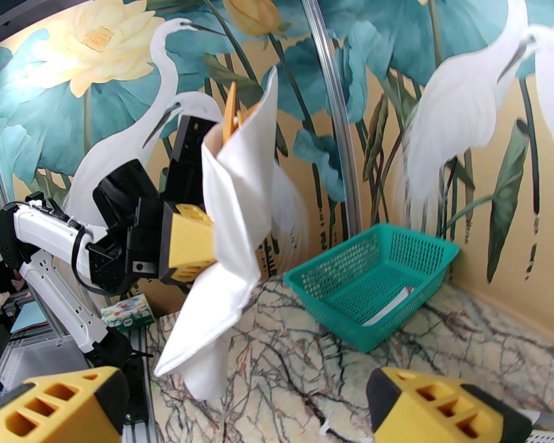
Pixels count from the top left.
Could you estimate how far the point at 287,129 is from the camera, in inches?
31.2 inches
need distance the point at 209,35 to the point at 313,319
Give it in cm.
76.0 centimetres
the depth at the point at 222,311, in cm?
14.5 centimetres
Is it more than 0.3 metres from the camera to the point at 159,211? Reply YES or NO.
NO
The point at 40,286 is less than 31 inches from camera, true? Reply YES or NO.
YES
